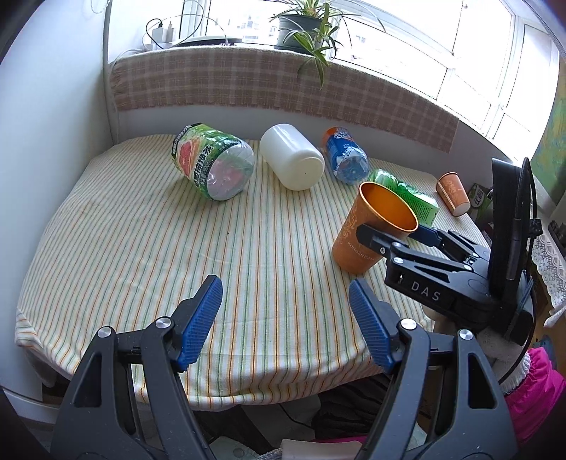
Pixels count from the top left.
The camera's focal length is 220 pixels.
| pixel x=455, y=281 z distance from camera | 10 cm |
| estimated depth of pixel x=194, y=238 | 22 cm |
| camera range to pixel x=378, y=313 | 8 cm |
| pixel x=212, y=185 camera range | 24 cm |
